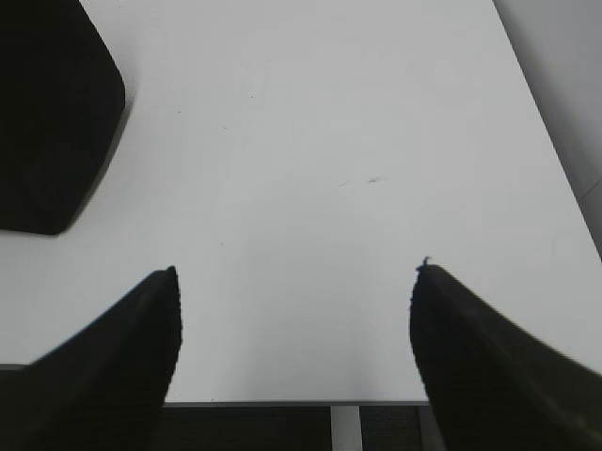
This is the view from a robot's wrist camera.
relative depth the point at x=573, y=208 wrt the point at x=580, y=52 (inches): -2.5
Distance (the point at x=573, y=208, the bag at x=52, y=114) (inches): 15.8
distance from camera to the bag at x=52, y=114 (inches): 12.2
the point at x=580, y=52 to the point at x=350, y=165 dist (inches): 10.3
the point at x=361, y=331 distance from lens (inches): 12.6
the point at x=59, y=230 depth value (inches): 13.5
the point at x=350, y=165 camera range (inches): 15.5
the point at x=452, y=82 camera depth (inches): 18.0
